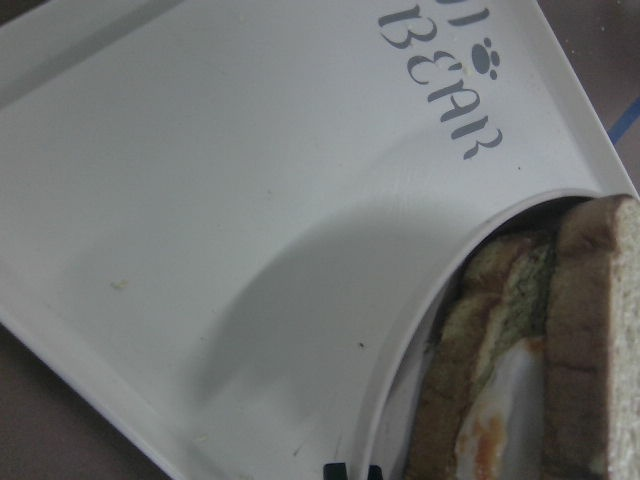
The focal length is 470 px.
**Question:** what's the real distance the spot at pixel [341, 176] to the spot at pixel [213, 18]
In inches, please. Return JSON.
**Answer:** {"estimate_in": 3.1}

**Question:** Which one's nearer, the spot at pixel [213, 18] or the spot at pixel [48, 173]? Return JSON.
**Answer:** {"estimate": "spot at pixel [48, 173]"}

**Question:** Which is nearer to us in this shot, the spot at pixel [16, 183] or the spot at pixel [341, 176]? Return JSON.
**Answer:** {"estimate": "spot at pixel [16, 183]"}

